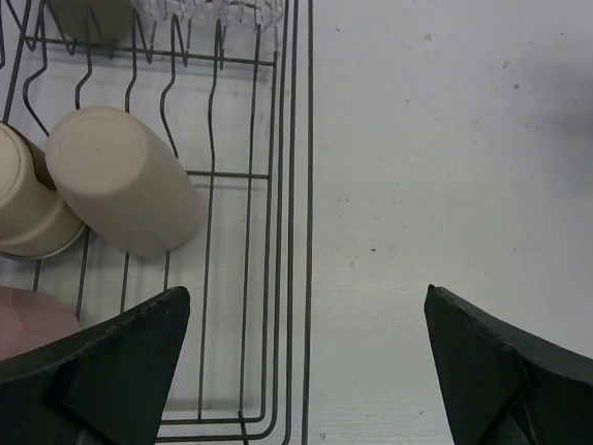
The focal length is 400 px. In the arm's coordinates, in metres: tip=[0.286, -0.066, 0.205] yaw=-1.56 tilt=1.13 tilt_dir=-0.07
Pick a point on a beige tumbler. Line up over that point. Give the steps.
Beige tumbler: pixel (120, 178)
Where the gripper would land: (275, 345)
Offset right in the picture: about -0.091 m
Offset up in the picture: about 0.078 m
Picture right, in the arm's axes = (cos(yaw), sin(yaw)) = (cos(-1.56), sin(-1.56)) = (0.011, -1.000)
Picture up, in the arm's axes = (-sin(yaw), cos(yaw)) = (1.000, 0.011)
Move = offset right * picture right + offset up * picture up = -0.091 * (0.011, -1.000) + 0.078 * (1.000, 0.011) = (0.077, 0.092) m
Goal = tip + move = (0.286, -0.066) + (0.077, 0.092) = (0.363, 0.026) m
Length of the move = sqrt(0.077^2 + 0.092^2) = 0.120 m
Lined up before moving (within 0.02 m)? 0.120 >= 0.02, so no
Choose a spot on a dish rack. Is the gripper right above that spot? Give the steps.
Dish rack: pixel (223, 88)
Where the gripper would land: (275, 345)
Offset right in the picture: about -0.056 m
Offset up in the picture: about 0.228 m
Picture right, in the arm's axes = (cos(yaw), sin(yaw)) = (cos(-1.56), sin(-1.56)) = (0.011, -1.000)
Picture up, in the arm's axes = (-sin(yaw), cos(yaw)) = (1.000, 0.011)
Move = offset right * picture right + offset up * picture up = -0.056 * (0.011, -1.000) + 0.228 * (1.000, 0.011) = (0.227, 0.059) m
Goal = tip + move = (0.286, -0.066) + (0.227, 0.059) = (0.513, -0.007) m
Length of the move = sqrt(0.227^2 + 0.059^2) = 0.235 m
Lined up (within 0.02 m)? 0.235 >= 0.02, so no
